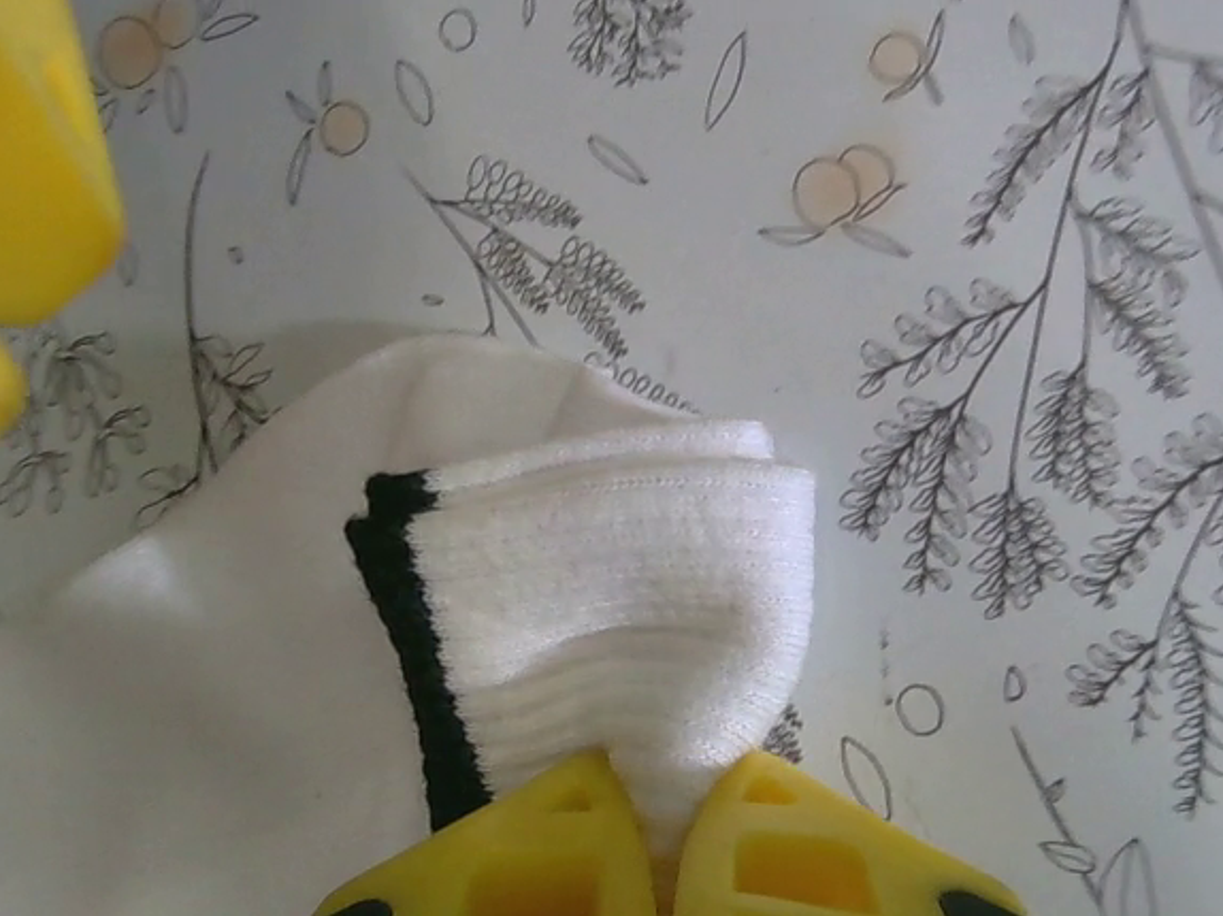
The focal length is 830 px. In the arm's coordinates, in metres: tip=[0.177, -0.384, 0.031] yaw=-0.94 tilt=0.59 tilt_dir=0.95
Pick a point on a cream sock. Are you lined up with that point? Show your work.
Cream sock: at (601, 561)
Going straight down, the gripper lands at: (691, 770)
Error right in the picture ≈ -0.005 m
Error up in the picture ≈ 0.027 m
Picture right, in the arm's axes = (cos(yaw), sin(yaw)) = (cos(-0.94), sin(-0.94)) = (0.590, -0.808)
Picture up, in the arm's axes = (-sin(yaw), cos(yaw)) = (0.808, 0.590)
Move = error right × picture right + error up × picture up = -0.005 × (0.590, -0.808) + 0.027 × (0.808, 0.590) = (0.019, 0.020) m
Target = tip + move = (0.177, -0.384) + (0.019, 0.020) = (0.196, -0.364) m
Length of the move = √(0.019² + 0.020²) = 0.028 m
Lined up (within 0.02 m)? 0.028 ≥ 0.02, so no
